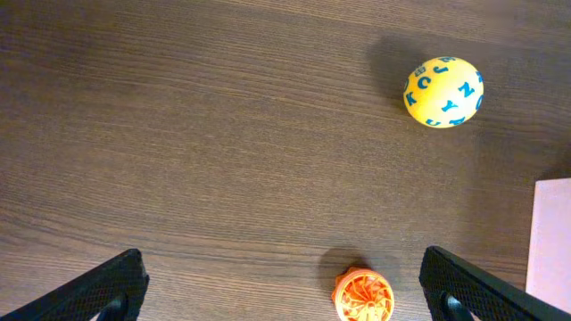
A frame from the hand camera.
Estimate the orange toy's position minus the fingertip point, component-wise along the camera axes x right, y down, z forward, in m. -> (0.067, 0.084, 0.152)
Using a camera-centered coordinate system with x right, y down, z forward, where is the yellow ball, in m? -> (0.134, -0.057, 0.247)
